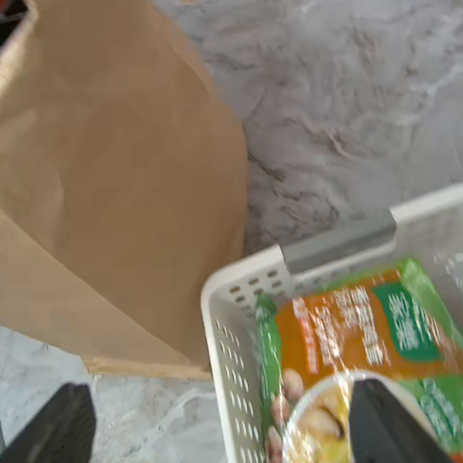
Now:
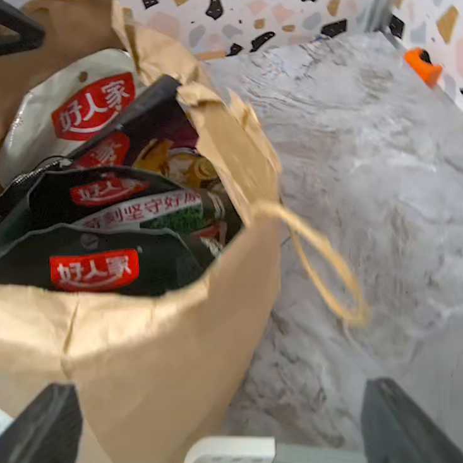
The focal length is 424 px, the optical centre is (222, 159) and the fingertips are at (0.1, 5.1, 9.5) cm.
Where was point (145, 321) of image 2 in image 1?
out of view
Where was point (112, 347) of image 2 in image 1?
out of view
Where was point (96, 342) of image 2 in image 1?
out of view
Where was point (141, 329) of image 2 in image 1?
out of view
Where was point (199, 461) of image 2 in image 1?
[217, 296]
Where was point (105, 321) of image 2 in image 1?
out of view
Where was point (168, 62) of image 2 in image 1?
out of view
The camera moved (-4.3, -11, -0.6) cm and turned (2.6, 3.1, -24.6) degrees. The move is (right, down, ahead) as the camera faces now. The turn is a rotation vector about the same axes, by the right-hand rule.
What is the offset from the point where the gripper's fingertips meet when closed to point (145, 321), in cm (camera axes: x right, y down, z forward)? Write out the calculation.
Same point in image 1: out of view, so can't triangulate
Estimated depth ≈ 15.9 cm
Right of the camera ≈ -2.9 cm
Down from the camera ≈ 5.6 cm
From the fingertips = (right, down, depth) − fingertips = (-2.9, 5.6, 15.9) − (0.1, 5.1, 9.5) = (-3.0, 0.5, 6.4) cm
Between the fingers? no
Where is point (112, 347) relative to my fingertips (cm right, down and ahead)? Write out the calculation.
Same point in image 1: out of view, so can't triangulate
Estimated depth ≈ 15.8 cm
Right of the camera ≈ -4.1 cm
Down from the camera ≈ 6.5 cm
From the fingertips = (right, down, depth) − fingertips = (-4.1, 6.5, 15.8) − (0.1, 5.1, 9.5) = (-4.2, 1.4, 6.3) cm
Between the fingers? no
